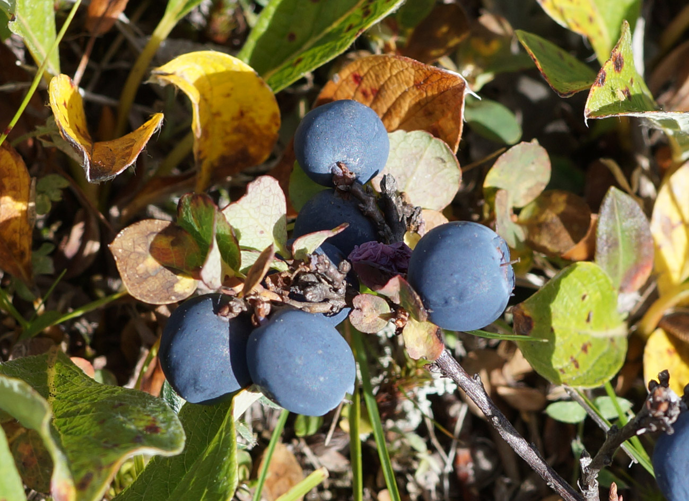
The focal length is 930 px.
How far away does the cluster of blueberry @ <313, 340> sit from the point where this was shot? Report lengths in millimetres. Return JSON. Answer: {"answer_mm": 68}
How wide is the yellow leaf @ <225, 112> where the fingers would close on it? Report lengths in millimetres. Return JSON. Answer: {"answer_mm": 8}
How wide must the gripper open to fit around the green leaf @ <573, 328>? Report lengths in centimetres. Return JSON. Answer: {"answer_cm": 1.0}
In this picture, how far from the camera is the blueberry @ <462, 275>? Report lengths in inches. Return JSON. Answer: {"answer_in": 2.7}
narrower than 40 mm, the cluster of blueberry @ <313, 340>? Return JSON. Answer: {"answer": true}
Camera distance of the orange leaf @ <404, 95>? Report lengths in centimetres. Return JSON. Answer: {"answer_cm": 8.7}
